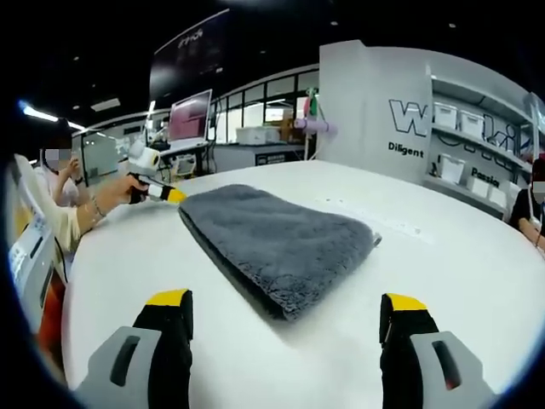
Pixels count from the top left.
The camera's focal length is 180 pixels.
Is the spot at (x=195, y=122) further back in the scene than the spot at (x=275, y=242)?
Yes.
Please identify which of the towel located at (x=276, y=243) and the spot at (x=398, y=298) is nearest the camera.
The spot at (x=398, y=298).
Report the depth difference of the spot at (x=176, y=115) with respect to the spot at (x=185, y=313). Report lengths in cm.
65.7 cm.
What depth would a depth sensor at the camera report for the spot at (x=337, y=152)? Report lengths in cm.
256.5 cm.
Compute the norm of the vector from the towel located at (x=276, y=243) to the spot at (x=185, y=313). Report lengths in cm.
14.6 cm.
